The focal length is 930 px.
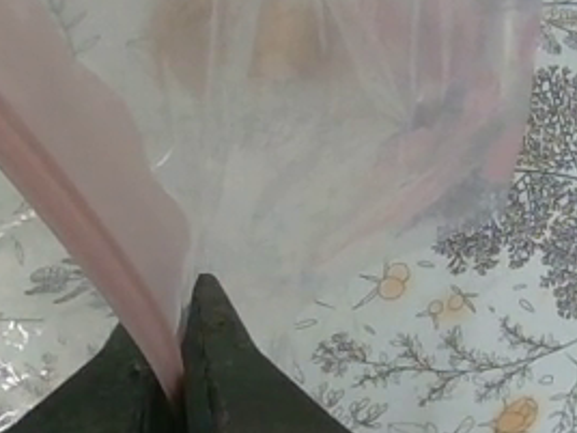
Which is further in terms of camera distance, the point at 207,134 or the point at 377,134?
the point at 377,134

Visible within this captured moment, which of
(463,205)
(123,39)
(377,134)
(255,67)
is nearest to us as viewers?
(123,39)

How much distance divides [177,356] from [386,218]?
0.810 feet

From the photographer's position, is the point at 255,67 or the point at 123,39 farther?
the point at 255,67

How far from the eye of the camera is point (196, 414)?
0.092m

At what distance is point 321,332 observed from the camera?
35.5 centimetres

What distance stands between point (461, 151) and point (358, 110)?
47 millimetres

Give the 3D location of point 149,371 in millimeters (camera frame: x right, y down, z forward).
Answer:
(-15, 17, 100)

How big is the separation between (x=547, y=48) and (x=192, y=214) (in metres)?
0.144

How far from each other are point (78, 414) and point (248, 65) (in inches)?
9.09

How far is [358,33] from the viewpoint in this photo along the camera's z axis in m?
0.319

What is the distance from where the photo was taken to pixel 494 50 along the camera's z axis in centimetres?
34.1

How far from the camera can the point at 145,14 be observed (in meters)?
0.289

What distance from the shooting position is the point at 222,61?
304 mm

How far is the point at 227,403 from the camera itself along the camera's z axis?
0.091 m

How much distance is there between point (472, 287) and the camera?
1.226 ft

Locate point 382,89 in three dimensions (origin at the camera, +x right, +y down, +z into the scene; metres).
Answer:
(0.032, -0.045, 0.329)

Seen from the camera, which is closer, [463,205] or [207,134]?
[207,134]

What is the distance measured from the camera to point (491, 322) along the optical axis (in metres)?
0.383

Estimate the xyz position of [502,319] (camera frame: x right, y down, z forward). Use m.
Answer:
(0.084, 0.041, 0.385)

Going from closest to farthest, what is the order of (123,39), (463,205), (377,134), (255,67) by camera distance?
(123,39) → (255,67) → (377,134) → (463,205)

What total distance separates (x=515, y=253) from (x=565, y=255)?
0.024 meters
